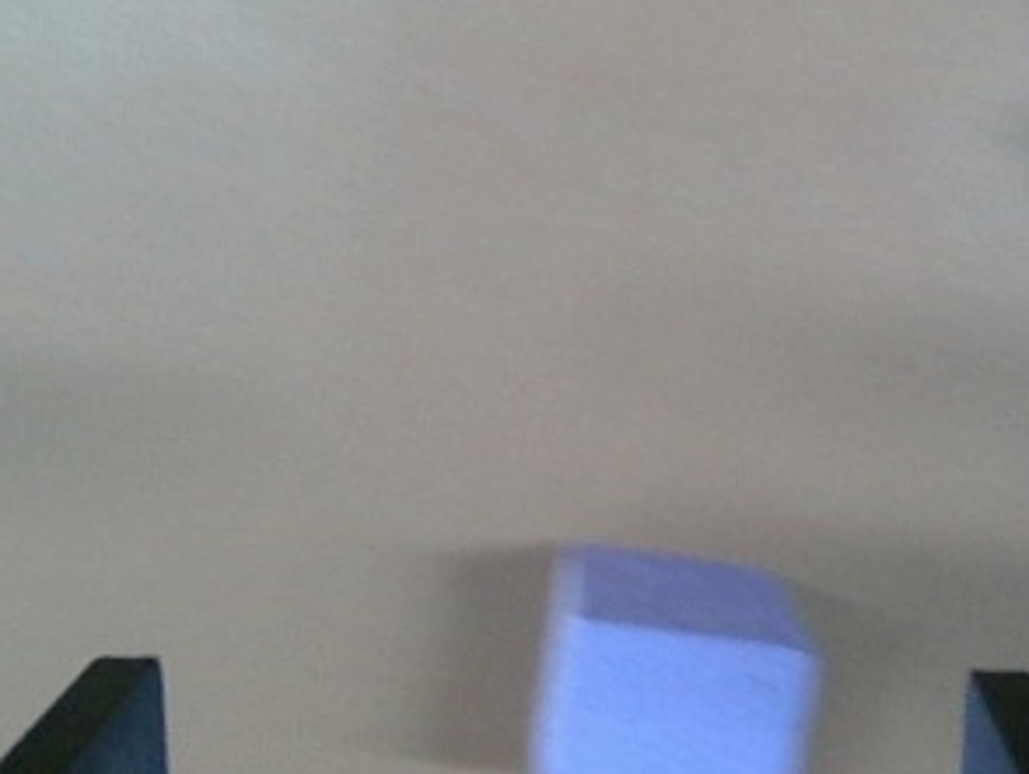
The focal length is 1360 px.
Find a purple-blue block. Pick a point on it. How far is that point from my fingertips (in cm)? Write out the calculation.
Where the fingertips would meet: pixel (566, 738), depth ≈ 16.4 cm
Purple-blue block: pixel (684, 667), depth ≈ 32.9 cm
Ahead = object depth − fingertip depth = 32.9 − 16.4 = 16.5 cm
Right of the fingertips ≈ 1.8 cm
Down from the fingertips ≈ 4.5 cm
Distance = √(ahead² + right² + down²) = √(16.5² + 1.8² + 4.5²) = 17.2 cm
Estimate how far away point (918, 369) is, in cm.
39.1
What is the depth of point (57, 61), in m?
0.367
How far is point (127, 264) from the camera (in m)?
0.372
